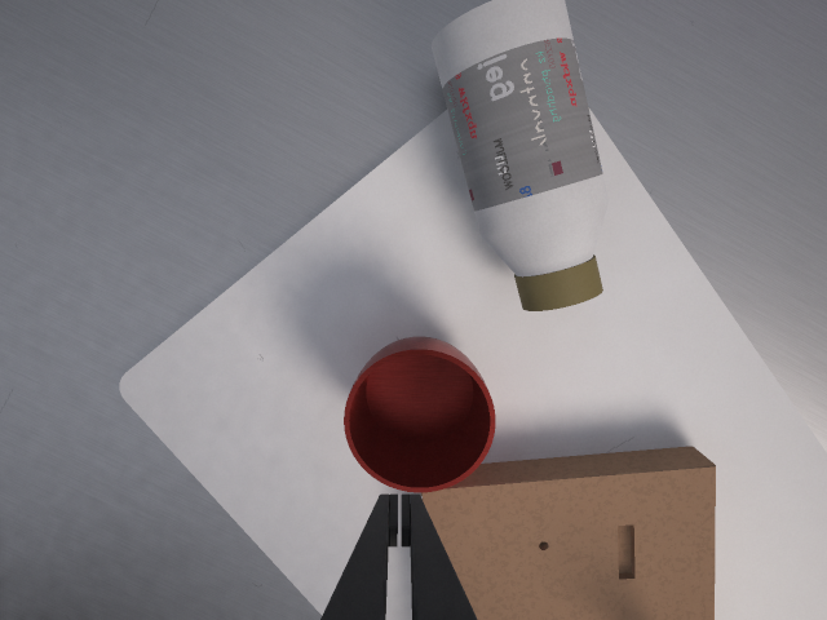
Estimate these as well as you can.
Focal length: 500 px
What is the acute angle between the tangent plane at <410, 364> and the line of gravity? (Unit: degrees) 90
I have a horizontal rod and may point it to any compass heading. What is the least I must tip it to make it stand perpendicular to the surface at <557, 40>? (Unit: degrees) 56
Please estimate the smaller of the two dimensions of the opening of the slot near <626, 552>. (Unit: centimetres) 0.7
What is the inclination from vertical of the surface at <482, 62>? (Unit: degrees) 60
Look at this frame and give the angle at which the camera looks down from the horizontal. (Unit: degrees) 80
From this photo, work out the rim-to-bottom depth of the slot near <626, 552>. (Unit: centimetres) 0.4
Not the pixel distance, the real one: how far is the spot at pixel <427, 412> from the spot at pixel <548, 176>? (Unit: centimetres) 10.9
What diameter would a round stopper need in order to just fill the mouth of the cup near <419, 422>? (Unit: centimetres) 5.1
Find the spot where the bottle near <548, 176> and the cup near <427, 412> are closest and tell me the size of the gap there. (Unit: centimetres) 2.8
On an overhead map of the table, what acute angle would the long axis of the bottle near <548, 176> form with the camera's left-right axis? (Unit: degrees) 74
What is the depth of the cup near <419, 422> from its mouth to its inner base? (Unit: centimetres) 3.2
